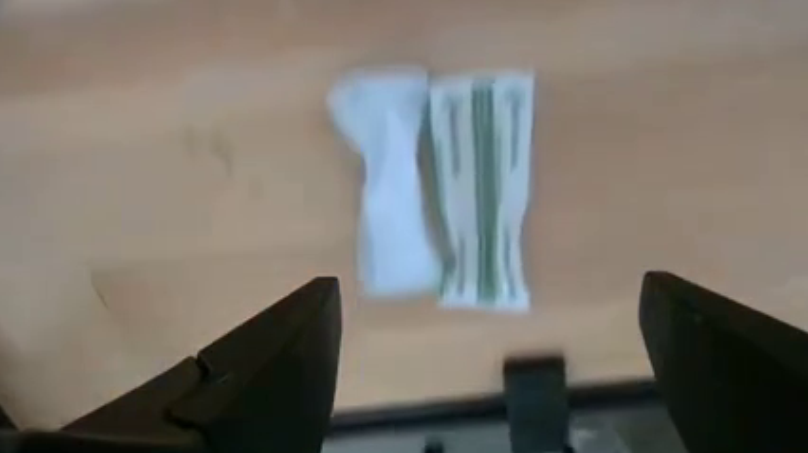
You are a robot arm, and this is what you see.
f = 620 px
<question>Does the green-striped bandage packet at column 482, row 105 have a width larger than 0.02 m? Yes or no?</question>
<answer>yes</answer>
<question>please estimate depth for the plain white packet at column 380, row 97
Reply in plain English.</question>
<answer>0.188 m from the camera.</answer>
